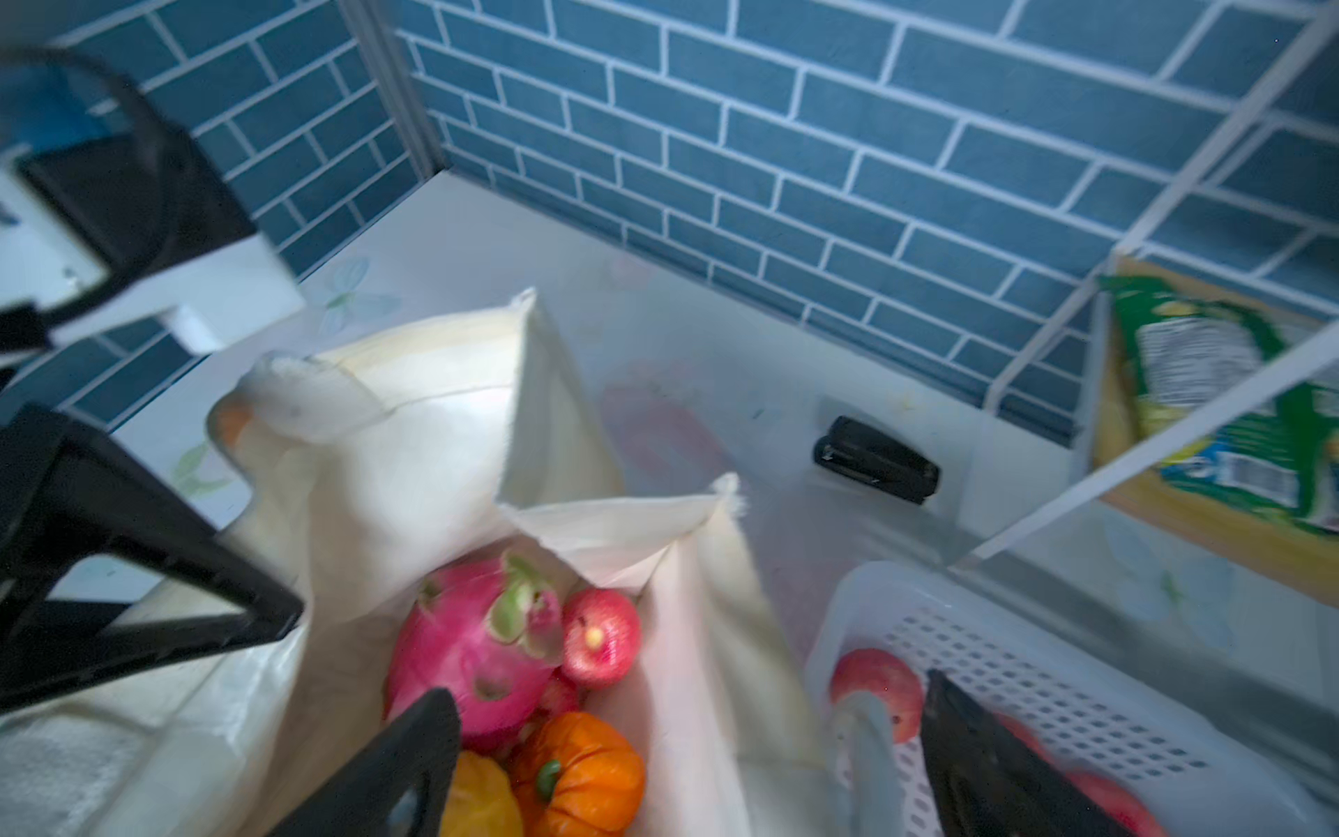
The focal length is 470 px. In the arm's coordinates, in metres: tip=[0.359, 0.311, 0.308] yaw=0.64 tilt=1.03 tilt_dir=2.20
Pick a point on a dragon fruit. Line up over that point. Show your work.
Dragon fruit: pixel (481, 635)
Spot straight below the gripper: (665, 742)
Gap right in the picture ≈ -0.090 m
Gap up in the picture ≈ 0.038 m
Picture right, in the arm's axes = (cos(yaw), sin(yaw)) = (cos(0.64), sin(0.64)) = (0.802, 0.597)
Picture up, in the arm's axes = (-sin(yaw), cos(yaw)) = (-0.597, 0.802)
Move = gap right · picture right + gap up · picture up = -0.090 · (0.802, 0.597) + 0.038 · (-0.597, 0.802) = (-0.095, -0.023) m
Target = tip + move = (0.359, 0.311) + (-0.095, -0.023) = (0.264, 0.288) m
Distance to move = √((-0.095)² + (-0.023)²) = 0.098 m
Lined up to begin with (within 0.02 m)? 0.098 ≥ 0.02, so no
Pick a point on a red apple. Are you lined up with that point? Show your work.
Red apple: pixel (602, 626)
Spot straight below the gripper: (665, 742)
Gap right in the picture ≈ -0.039 m
Gap up in the picture ≈ 0.054 m
Picture right, in the arm's axes = (cos(yaw), sin(yaw)) = (cos(0.64), sin(0.64)) = (0.802, 0.597)
Picture up, in the arm's axes = (-sin(yaw), cos(yaw)) = (-0.597, 0.802)
Move = gap right · picture right + gap up · picture up = -0.039 · (0.802, 0.597) + 0.054 · (-0.597, 0.802) = (-0.064, 0.020) m
Target = tip + move = (0.359, 0.311) + (-0.064, 0.020) = (0.295, 0.331) m
Distance to move = √((-0.064)² + 0.020²) = 0.067 m
Lined up (within 0.02 m)? 0.067 ≥ 0.02, so no
